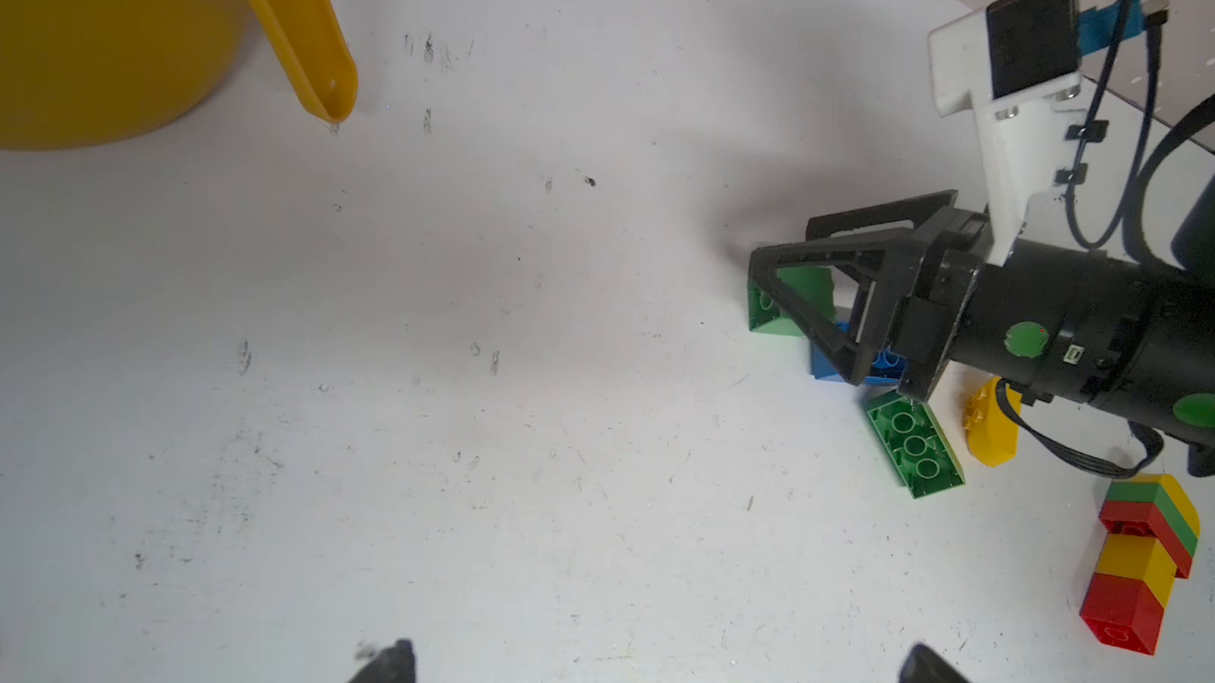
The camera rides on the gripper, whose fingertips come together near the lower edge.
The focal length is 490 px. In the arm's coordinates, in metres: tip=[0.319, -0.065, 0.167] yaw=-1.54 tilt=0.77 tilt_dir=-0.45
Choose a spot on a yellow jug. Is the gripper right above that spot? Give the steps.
Yellow jug: pixel (93, 46)
Spot straight below the gripper: (522, 565)
Gap right in the image ≈ -0.148 m
Gap up in the image ≈ 0.162 m
Image right, in the arm's axes = (cos(yaw), sin(yaw)) = (cos(-1.54), sin(-1.54)) = (0.031, -1.000)
Image up, in the arm's axes = (-sin(yaw), cos(yaw)) = (1.000, 0.031)
Move = gap right × image right + gap up × image up = -0.148 × (0.031, -1.000) + 0.162 × (1.000, 0.031) = (0.157, 0.153) m
Goal = tip + move = (0.319, -0.065) + (0.157, 0.153) = (0.476, 0.088) m
Distance to move = √(0.157² + 0.153²) = 0.219 m
Lined up (within 0.02 m)? 0.219 ≥ 0.02, so no
